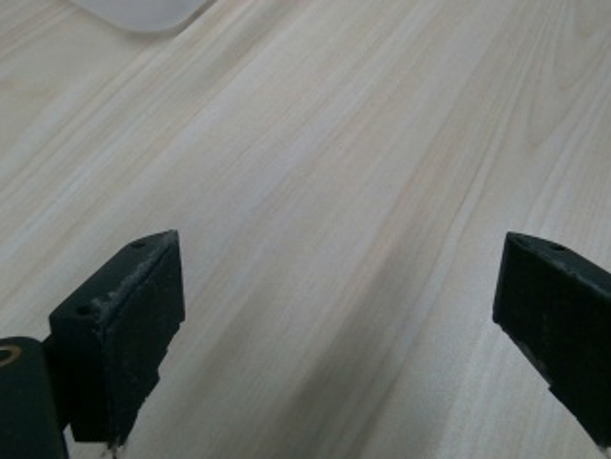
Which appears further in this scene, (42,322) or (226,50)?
(226,50)

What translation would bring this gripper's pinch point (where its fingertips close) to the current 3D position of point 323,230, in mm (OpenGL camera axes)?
(-3, 7, -34)

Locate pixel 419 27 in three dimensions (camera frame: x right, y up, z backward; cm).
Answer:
(5.4, 9.6, -19.6)

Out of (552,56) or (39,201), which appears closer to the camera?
(39,201)

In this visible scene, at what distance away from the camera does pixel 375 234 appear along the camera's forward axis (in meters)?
0.15

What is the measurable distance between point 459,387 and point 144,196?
12.3 cm

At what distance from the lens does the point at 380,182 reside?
158 mm

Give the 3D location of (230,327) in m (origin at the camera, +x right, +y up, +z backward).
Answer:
(-0.024, -0.031, -0.131)

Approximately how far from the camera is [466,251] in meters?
0.15

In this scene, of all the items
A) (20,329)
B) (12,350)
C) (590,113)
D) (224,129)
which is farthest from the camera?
(590,113)

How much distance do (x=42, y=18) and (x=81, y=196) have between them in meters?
0.09

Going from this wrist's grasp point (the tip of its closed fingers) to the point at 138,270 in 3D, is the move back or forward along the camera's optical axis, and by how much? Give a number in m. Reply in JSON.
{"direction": "back", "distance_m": 0.039}

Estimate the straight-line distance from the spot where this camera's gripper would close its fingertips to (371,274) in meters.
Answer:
0.03

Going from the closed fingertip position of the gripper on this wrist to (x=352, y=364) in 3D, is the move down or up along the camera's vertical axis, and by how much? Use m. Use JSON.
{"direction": "down", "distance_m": 0.035}

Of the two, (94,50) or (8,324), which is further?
(94,50)

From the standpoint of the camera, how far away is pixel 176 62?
0.563 feet

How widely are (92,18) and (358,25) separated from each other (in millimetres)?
117

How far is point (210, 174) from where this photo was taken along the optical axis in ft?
0.50

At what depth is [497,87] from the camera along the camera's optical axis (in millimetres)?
185

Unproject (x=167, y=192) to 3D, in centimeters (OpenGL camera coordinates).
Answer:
(-4.9, 1.3, -14.7)

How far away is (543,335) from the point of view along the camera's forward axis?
3.12 inches

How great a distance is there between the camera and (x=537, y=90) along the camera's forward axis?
0.19 m

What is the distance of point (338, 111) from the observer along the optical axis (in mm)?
170

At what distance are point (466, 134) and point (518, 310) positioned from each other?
0.10 m

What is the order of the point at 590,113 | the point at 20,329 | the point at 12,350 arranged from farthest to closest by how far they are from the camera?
the point at 590,113 > the point at 20,329 > the point at 12,350

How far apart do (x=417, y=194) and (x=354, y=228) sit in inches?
1.16

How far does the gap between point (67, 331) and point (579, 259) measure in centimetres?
8.9
